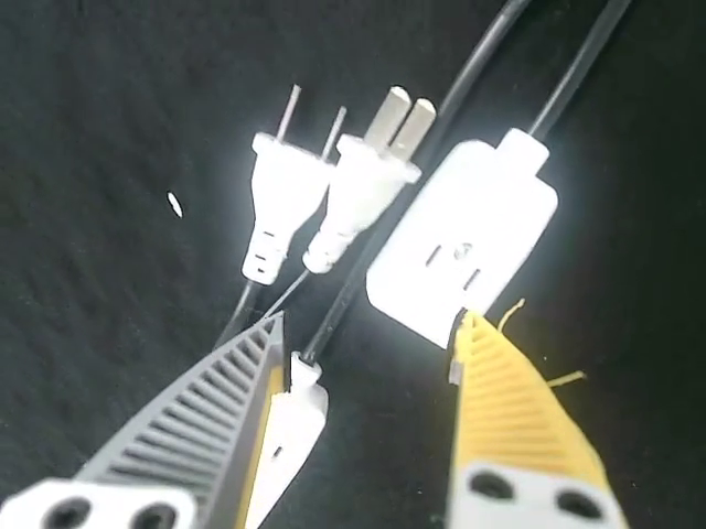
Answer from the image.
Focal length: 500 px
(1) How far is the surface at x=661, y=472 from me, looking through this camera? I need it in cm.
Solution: ~15.3 centimeters.
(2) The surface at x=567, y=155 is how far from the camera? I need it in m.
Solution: ~0.126 meters.
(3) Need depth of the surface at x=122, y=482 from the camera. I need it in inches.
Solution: ~3.0 inches.
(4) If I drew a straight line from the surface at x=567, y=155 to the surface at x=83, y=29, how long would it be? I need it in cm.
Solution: ~12.5 centimeters.
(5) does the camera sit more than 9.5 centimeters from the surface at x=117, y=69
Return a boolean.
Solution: True
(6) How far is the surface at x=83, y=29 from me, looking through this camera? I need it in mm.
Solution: ~126 millimeters.
